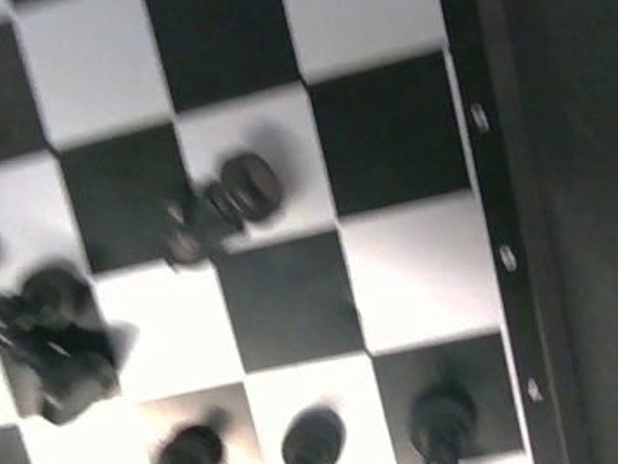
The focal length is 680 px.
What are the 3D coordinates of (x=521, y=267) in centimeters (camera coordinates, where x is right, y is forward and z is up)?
(4.8, 15.1, -0.8)

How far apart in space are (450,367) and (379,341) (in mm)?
18

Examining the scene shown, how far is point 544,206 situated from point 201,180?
0.08 m

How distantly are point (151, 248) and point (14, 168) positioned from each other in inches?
1.52

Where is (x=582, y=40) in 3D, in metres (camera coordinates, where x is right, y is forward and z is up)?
(0.064, 0.158, 0.044)

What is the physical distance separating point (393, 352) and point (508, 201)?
4.4 centimetres

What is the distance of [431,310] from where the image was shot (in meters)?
0.15

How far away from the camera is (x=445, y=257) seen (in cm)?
15.3

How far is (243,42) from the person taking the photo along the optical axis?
157 mm

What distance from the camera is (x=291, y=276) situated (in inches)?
6.32

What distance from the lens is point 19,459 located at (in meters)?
0.18

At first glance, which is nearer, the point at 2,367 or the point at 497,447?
the point at 497,447

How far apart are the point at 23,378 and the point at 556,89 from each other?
0.15 metres

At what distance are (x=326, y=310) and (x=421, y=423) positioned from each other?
0.113 ft

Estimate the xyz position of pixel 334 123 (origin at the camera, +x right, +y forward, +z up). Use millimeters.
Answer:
(6, 155, 24)

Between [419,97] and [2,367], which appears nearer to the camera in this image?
[419,97]

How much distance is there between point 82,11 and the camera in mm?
163

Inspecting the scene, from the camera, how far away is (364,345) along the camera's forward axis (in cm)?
15.9

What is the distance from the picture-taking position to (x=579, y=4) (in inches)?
6.19

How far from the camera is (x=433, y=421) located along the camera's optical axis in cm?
15.1
